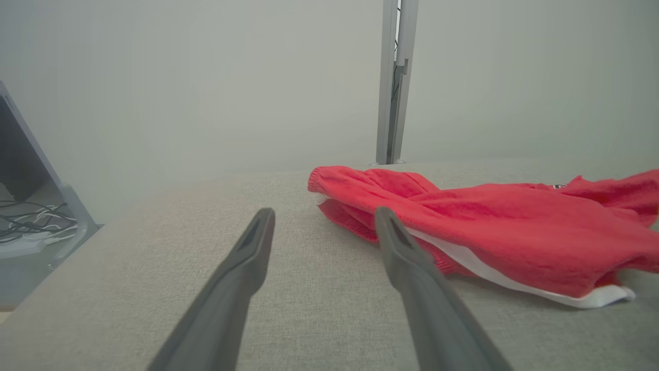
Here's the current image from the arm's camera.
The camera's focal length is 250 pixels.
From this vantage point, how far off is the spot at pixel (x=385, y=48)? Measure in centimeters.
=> About 56.1 centimeters from the camera.
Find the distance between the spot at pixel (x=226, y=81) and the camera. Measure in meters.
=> The spot at pixel (x=226, y=81) sits about 0.592 meters away.
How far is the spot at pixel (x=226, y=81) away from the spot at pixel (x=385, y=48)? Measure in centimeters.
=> Roughly 37.6 centimeters in a straight line.
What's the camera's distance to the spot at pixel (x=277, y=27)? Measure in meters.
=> The depth is 0.535 meters.
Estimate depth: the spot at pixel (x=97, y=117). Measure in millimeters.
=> That's 632 millimeters.
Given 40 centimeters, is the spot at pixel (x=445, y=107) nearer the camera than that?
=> no
